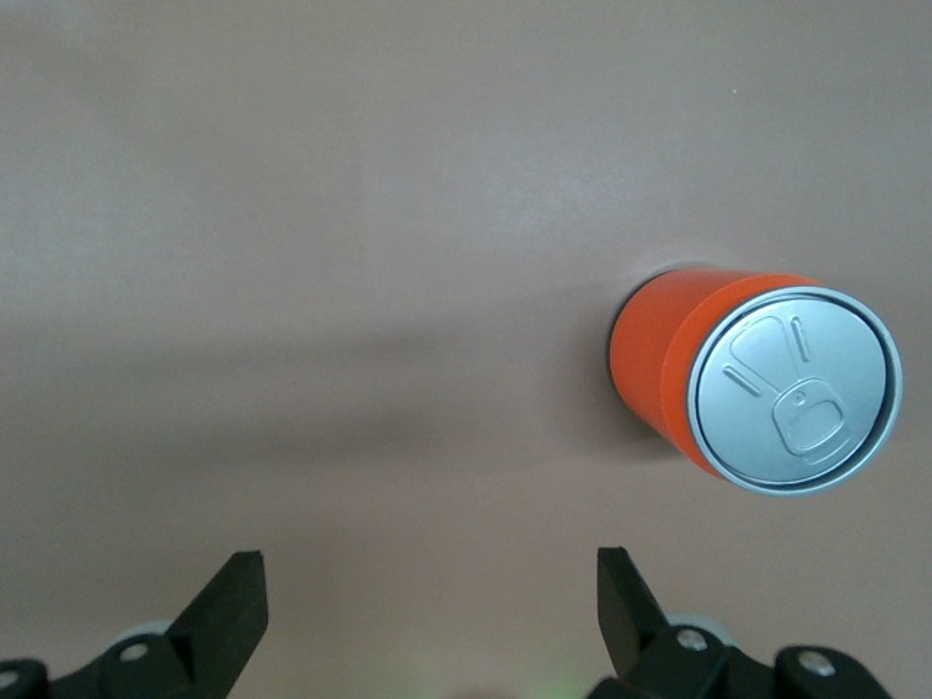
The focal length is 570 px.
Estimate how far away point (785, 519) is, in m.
0.664
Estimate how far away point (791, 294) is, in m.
0.419
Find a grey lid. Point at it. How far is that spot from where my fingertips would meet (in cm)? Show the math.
Where the fingertips would meet: at (432, 557), depth ≈ 16.4 cm
Grey lid: at (797, 377), depth ≈ 42.9 cm
Ahead = object depth − fingertip depth = 42.9 − 16.4 = 26.5 cm
Right of the fingertips ≈ 26.2 cm
Down from the fingertips ≈ -4.0 cm
Straight-line distance = √(ahead² + right² + down²) = √(26.5² + 26.2² + (-4.0)²) = 37.5 cm
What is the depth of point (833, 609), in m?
0.686
